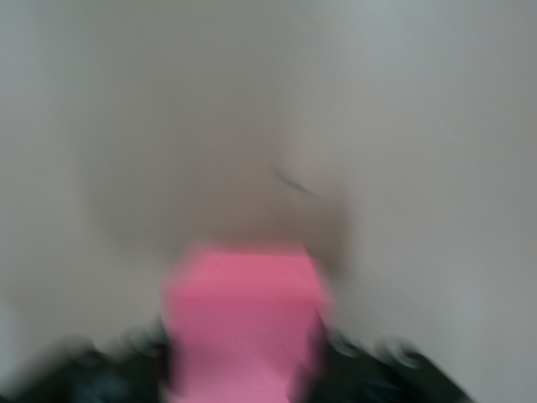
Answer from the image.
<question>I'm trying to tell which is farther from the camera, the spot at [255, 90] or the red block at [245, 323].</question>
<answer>spot at [255, 90]</answer>
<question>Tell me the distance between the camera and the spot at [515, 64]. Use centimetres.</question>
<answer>15.2</answer>
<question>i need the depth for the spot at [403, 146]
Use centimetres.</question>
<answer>16.2</answer>
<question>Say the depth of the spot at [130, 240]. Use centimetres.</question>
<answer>18.3</answer>
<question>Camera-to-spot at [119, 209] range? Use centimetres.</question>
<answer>18.2</answer>
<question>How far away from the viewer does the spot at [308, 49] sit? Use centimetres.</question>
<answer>16.1</answer>
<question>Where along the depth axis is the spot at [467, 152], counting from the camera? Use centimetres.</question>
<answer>15.9</answer>
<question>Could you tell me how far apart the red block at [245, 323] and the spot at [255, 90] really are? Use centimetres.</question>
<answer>11.2</answer>
